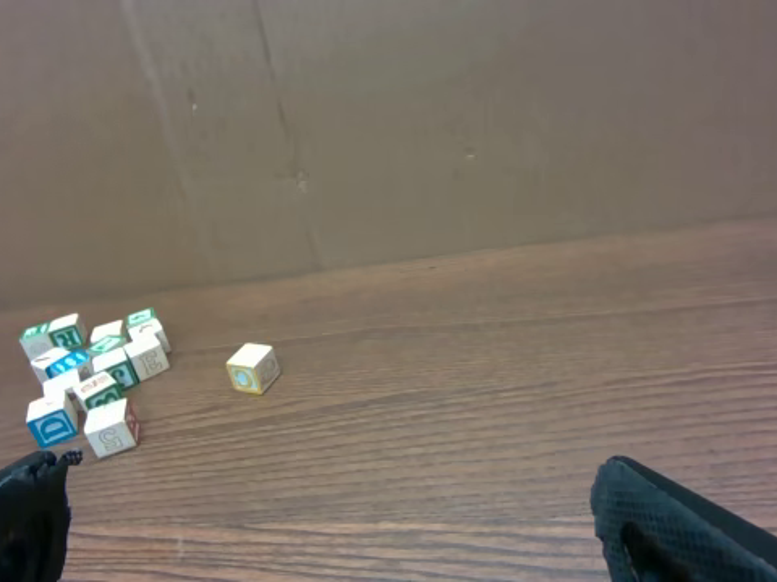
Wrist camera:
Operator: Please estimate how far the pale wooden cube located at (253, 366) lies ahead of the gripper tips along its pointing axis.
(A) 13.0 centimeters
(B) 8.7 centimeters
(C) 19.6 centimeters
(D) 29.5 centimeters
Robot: (D) 29.5 centimeters
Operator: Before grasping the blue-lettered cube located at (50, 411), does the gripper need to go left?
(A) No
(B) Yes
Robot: (B) Yes
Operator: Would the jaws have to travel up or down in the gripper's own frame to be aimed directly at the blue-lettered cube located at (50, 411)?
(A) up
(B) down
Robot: (B) down
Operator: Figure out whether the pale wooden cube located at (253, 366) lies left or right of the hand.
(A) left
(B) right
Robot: (A) left
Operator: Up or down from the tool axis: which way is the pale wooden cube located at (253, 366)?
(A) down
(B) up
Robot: (A) down
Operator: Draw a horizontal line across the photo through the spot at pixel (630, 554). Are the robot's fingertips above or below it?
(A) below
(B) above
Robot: (B) above
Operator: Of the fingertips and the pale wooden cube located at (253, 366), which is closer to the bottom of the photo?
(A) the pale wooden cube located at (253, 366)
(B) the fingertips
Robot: (B) the fingertips
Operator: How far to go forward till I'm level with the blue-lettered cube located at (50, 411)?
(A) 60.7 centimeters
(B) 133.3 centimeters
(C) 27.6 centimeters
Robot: (C) 27.6 centimeters
